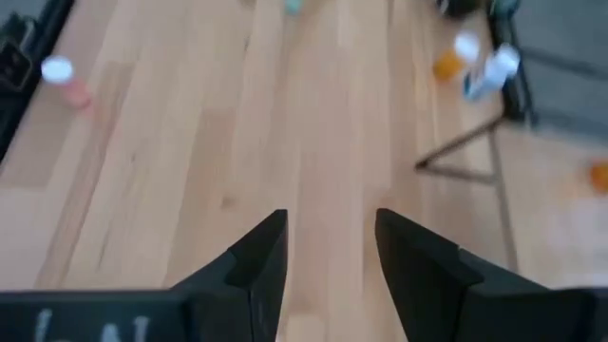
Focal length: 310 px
Measured only along the gripper's pointing direction, how far away from the fingertips is the white cap at (x=58, y=70) in m?
0.237
Horizontal alignment with the white cap at (x=58, y=70) requires moving which way, left or right?
left
